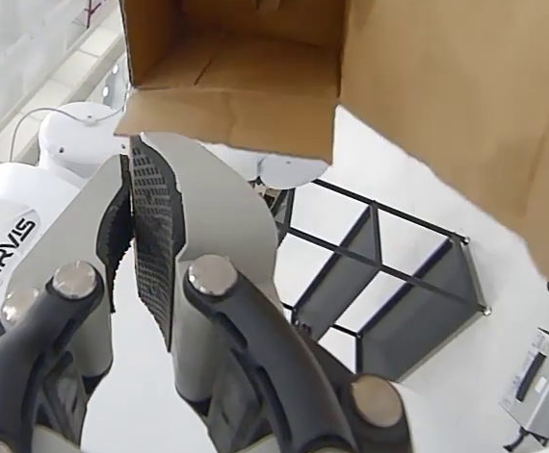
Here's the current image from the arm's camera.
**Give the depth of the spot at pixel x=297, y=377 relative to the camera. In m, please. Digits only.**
0.07

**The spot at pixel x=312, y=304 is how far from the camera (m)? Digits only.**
2.16

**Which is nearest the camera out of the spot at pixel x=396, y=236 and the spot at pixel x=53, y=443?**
spot at pixel x=53, y=443

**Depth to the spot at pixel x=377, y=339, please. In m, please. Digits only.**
2.36

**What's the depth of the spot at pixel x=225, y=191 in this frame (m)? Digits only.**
0.10

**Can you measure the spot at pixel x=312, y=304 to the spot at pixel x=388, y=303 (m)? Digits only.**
0.40

